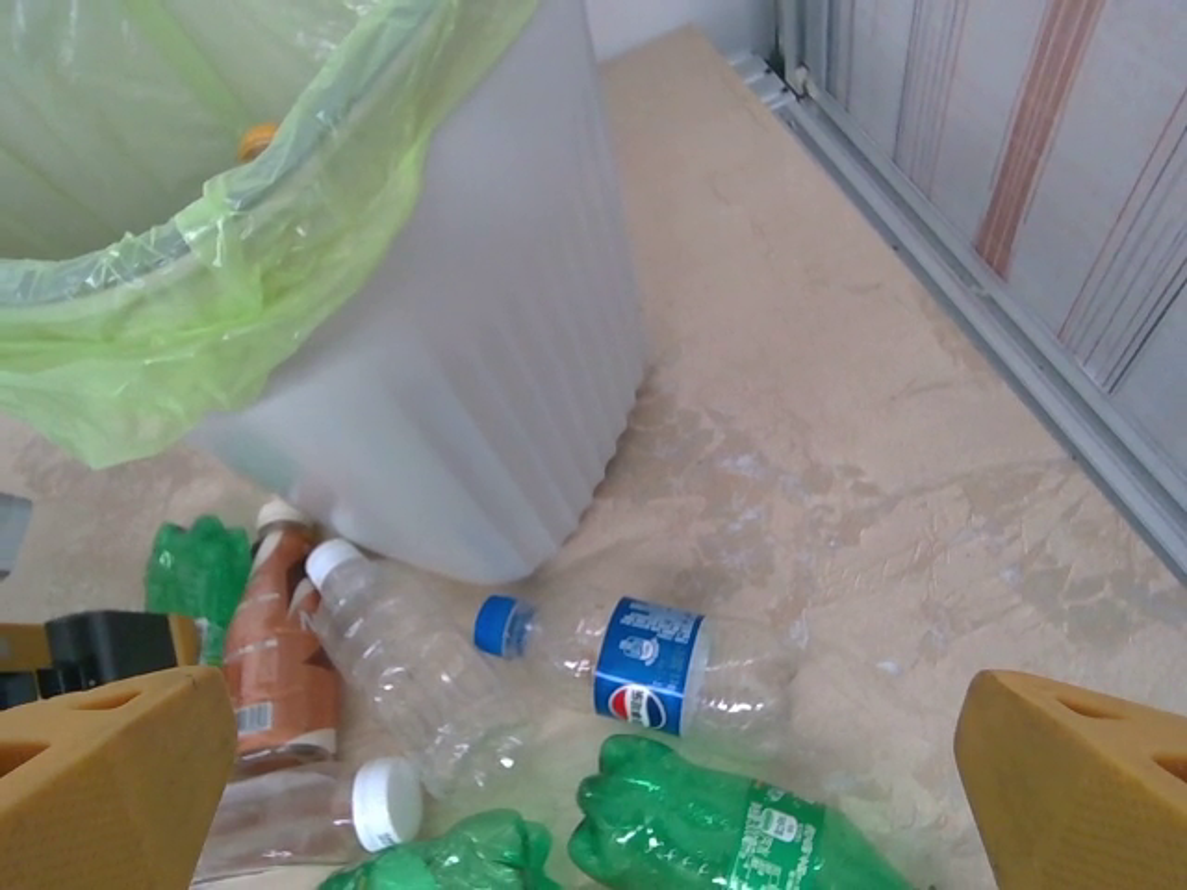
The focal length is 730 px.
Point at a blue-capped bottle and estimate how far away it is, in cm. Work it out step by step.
Position in the image: (664, 668)
Edges: (474, 637), (788, 695)
Size in pixels = √((788 - 474)² + (695 - 637)²) = 319 px
Actual size ≈ 15.3 cm
Depth = focal length · actual size / size in pixels = 730 · 15.3 / 319 = 35.0 cm
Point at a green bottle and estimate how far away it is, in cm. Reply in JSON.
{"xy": [670, 824], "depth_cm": 29.9}
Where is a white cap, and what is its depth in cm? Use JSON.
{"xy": [384, 796], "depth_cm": 33.4}
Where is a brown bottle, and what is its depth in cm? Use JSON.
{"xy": [282, 681], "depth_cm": 36.9}
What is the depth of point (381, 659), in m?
0.378
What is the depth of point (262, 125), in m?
0.384
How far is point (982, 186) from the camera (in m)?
0.470
